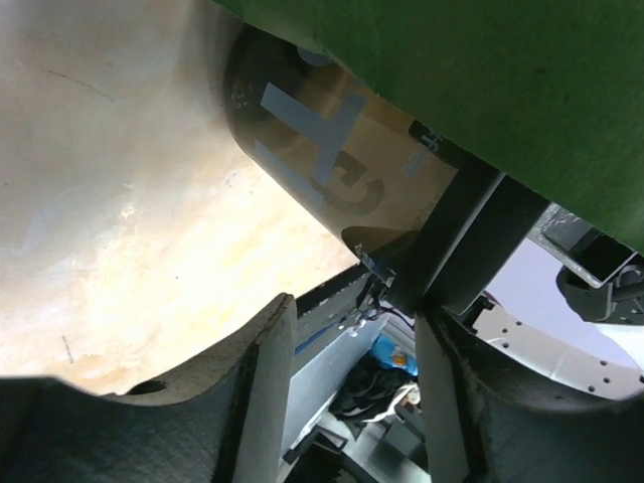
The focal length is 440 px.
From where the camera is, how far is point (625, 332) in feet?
1.090

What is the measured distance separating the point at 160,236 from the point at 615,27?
0.153 m

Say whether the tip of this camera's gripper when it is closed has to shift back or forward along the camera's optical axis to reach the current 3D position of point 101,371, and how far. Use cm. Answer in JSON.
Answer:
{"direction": "forward", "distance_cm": 4.5}

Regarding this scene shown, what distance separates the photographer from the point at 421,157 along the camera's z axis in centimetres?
11.4

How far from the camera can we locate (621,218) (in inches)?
3.22

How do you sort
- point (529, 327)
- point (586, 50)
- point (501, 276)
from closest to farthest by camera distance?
1. point (586, 50)
2. point (529, 327)
3. point (501, 276)

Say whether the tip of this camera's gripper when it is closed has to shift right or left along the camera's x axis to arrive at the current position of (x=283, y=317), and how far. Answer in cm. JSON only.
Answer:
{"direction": "left", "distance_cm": 2.1}

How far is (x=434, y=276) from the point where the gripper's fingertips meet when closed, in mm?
35

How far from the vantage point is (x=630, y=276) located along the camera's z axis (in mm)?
286

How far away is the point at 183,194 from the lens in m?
0.165

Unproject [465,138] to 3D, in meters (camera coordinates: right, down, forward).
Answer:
(0.030, -0.022, 0.090)

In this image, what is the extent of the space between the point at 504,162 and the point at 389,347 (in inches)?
35.90

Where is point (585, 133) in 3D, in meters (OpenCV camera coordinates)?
(0.049, -0.020, 0.077)

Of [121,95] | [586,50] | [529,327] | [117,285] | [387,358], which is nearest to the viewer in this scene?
[586,50]

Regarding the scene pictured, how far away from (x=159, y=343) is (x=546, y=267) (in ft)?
2.572

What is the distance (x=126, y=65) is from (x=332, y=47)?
5.6 centimetres

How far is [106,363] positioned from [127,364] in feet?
0.054

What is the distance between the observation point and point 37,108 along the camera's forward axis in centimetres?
10.4

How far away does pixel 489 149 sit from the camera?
88 millimetres

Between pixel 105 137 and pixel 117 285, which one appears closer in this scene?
pixel 105 137

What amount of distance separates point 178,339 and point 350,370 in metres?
0.759

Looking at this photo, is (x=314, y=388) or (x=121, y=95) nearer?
(x=121, y=95)

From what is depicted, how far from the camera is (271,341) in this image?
0.349 ft

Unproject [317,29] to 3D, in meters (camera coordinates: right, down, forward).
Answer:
(-0.001, -0.047, 0.096)

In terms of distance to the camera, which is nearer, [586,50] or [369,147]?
[586,50]

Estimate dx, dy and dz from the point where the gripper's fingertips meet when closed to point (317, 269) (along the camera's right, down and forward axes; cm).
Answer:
(-1.3, 0.3, 21.3)

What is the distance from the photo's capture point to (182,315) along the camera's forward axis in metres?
0.222
